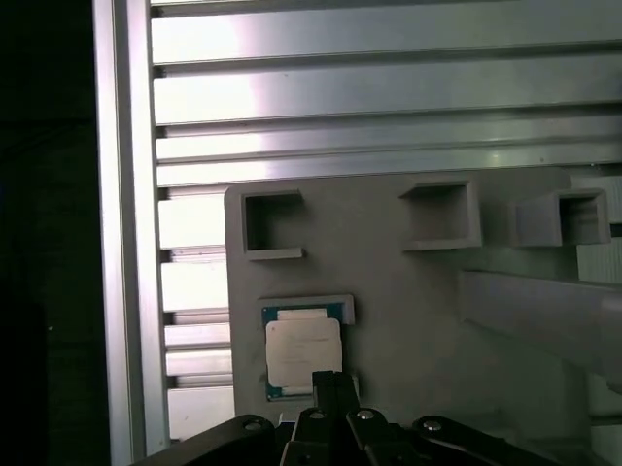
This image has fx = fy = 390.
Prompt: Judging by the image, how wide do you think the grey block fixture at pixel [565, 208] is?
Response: 1.1 in

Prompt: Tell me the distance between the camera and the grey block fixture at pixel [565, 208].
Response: 8.6 in

